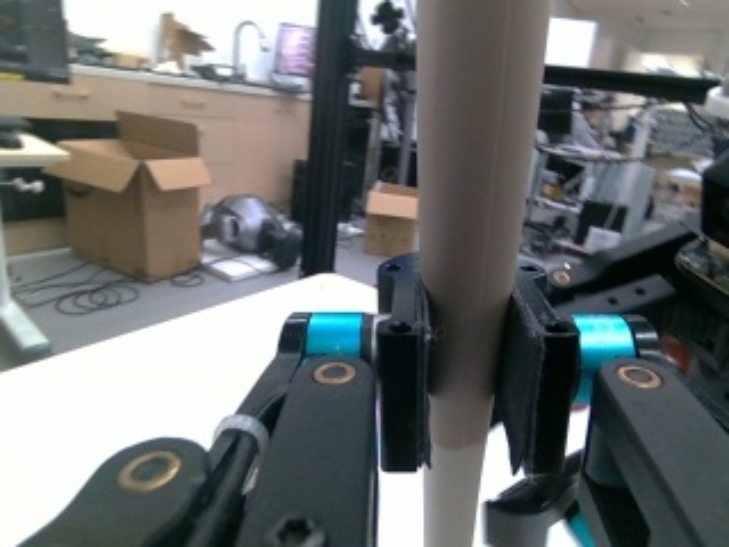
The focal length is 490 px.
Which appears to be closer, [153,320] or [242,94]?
[153,320]

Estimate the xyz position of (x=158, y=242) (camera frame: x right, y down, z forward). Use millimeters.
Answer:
(-865, -131, 2168)

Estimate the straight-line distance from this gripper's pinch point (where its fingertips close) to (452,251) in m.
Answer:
0.032

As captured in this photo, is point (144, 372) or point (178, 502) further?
point (144, 372)

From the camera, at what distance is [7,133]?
1541 mm

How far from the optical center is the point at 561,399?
0.252ft

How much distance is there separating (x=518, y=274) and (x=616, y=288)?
0.087 m

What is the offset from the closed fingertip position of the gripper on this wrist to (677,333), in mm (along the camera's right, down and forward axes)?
(82, 14, 41)

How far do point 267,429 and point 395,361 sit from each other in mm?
21

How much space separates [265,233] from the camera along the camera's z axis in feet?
8.228

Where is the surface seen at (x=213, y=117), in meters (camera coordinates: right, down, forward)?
(-0.853, -0.889, 2.882)

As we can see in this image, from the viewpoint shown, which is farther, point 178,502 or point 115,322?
point 115,322

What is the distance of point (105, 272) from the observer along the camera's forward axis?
7.411 ft

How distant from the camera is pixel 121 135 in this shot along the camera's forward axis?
242.2cm

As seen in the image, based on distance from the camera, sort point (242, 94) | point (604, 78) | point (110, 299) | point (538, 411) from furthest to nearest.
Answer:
point (242, 94), point (110, 299), point (604, 78), point (538, 411)

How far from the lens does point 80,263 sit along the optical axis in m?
2.322

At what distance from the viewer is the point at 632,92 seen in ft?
3.007

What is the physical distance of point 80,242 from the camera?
7.693 feet

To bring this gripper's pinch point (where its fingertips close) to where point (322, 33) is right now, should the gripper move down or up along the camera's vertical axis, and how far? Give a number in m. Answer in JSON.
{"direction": "up", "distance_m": 0.637}

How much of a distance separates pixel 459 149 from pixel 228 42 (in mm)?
3692

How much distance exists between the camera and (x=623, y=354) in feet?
0.255

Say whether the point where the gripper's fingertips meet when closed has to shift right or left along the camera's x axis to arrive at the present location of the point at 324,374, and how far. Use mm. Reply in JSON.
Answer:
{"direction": "left", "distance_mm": 26}

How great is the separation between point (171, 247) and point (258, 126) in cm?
122.1

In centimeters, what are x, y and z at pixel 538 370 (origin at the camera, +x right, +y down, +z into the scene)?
(2.8, 1.5, 7.6)

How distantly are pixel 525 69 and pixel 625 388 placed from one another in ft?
0.153

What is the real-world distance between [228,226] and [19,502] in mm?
2272

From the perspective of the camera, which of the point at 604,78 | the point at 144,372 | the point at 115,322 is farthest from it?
the point at 115,322
